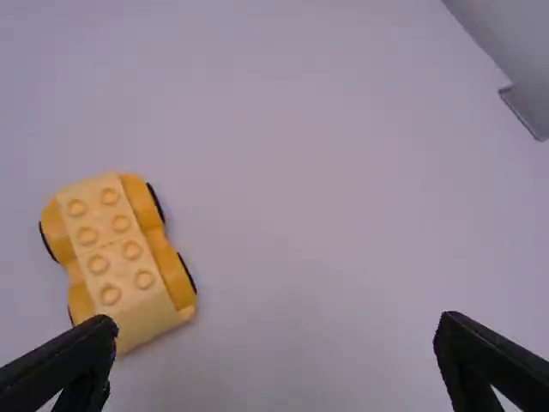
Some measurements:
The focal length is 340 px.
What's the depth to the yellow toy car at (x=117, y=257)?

16.5 cm.

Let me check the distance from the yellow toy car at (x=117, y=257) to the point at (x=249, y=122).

14.3 cm.

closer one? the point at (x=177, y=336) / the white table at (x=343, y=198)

The point at (x=177, y=336).

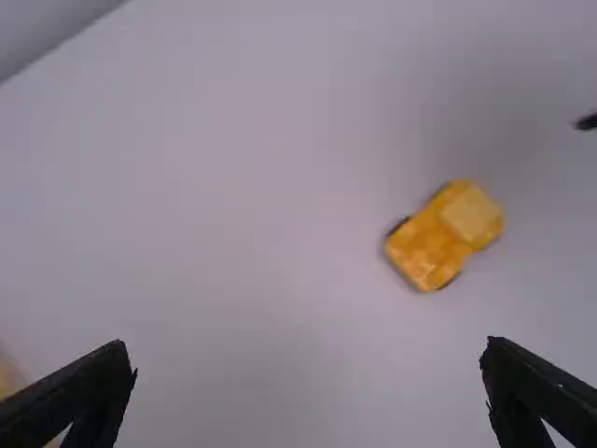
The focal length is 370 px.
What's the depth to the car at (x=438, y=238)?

28.9 cm.

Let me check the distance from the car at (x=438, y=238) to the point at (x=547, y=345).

12.8 cm.

